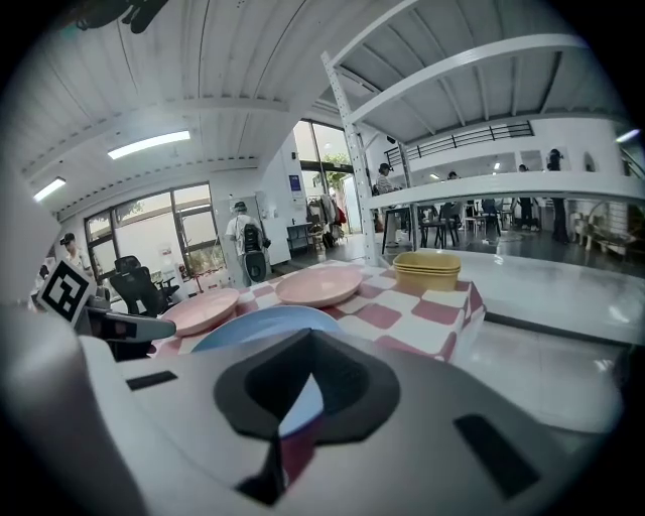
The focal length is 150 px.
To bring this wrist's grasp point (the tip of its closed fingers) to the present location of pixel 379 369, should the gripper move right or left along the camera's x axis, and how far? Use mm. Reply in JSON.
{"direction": "right", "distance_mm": 41}

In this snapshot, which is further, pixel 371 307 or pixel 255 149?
pixel 255 149

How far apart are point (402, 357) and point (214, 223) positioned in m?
4.046

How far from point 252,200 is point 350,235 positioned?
3.993 m

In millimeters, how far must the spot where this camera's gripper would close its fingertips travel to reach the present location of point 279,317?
207

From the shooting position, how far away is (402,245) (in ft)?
9.315

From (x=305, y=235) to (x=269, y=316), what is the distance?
386.5cm

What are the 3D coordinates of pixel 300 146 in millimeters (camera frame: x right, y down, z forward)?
(-431, -3570, 4255)

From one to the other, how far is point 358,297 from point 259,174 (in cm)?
397.8

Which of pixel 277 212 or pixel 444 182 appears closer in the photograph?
pixel 444 182

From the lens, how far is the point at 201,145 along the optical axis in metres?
2.025

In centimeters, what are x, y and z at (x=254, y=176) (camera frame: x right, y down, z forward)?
(-145.1, -196.6, 331.5)

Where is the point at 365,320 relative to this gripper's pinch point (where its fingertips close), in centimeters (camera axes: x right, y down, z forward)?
(10.2, 6.5, 15.8)

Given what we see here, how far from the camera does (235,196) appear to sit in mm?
3124

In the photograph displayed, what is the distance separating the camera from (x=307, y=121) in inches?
170.56

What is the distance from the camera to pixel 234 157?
288.8 cm

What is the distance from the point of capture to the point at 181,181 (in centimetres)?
254.5

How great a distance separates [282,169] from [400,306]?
430.8cm

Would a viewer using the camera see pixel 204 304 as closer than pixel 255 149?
Yes

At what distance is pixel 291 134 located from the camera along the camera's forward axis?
3.689 meters

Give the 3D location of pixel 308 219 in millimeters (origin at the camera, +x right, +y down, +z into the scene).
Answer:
(-153, -1081, 4195)

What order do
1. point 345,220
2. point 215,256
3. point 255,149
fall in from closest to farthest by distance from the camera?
1. point 255,149
2. point 215,256
3. point 345,220

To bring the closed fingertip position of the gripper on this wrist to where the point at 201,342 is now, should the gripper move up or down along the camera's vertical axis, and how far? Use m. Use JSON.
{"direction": "down", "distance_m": 0.094}

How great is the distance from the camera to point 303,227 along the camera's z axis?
4.028 m

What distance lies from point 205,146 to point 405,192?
3.409m

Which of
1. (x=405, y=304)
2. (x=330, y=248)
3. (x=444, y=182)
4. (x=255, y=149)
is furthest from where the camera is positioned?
(x=330, y=248)

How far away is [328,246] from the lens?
13.377 ft
